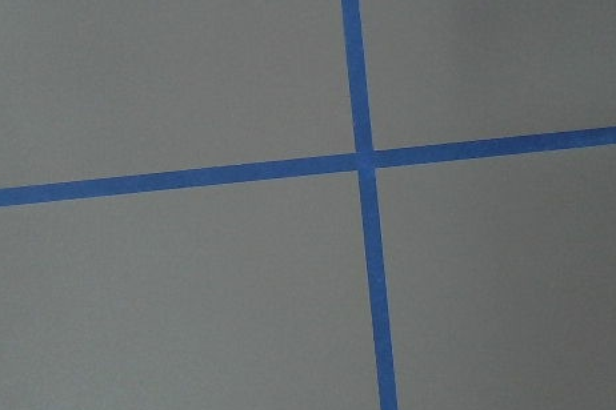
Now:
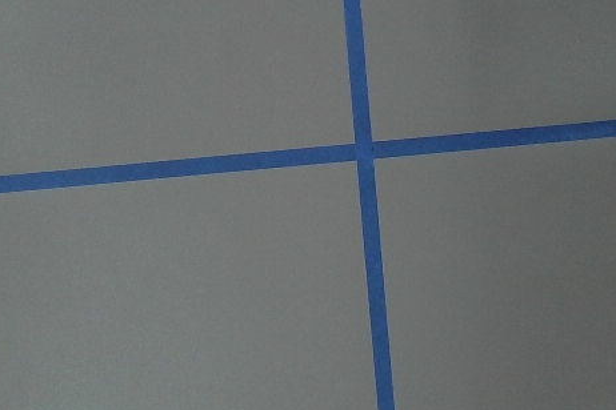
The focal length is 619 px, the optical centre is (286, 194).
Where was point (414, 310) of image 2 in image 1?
[417, 323]
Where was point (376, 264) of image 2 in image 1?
[378, 276]
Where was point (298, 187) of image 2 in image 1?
[297, 198]
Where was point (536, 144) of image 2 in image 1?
[541, 151]
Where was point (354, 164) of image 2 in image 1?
[354, 174]
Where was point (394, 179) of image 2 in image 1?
[395, 188]
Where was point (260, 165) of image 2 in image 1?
[258, 176]
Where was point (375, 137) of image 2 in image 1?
[376, 146]
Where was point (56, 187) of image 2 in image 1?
[47, 201]
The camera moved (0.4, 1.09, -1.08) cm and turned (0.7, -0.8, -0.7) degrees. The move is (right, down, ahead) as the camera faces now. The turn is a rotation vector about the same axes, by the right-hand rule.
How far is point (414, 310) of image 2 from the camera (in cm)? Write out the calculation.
Match in image 1: (417, 323)
Lens distortion: small
Corrected for the turn = (417, 323) rotated by (-0.7, 0.8, 0.7) degrees = (425, 333)
Shift in y = 333 - 310 = 23 px
Pixels from centre = 333 - 194 = 139 px
Depth = (focal length * move down - pixels from centre * move ahead) / shift = (619 * 1.09 - 139 * (-1.08)) / 23 = (674.71 - (-150.12)) / 23 = 824.83 / 23 = 35.9 cm
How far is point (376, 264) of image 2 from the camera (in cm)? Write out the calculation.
Match in image 1: (378, 276)
Lens distortion: small
Corrected for the turn = (378, 276) rotated by (-0.7, 0.8, 0.7) degrees = (386, 285)
Shift in y = 285 - 264 = 21 px
Pixels from centre = 285 - 194 = 91 px
Depth = (focal length * move down - pixels from centre * move ahead) / shift = (619 * 1.09 - 91 * (-1.08)) / 21 = (674.71 - (-98.28)) / 21 = 772.99 / 21 = 36.8 cm
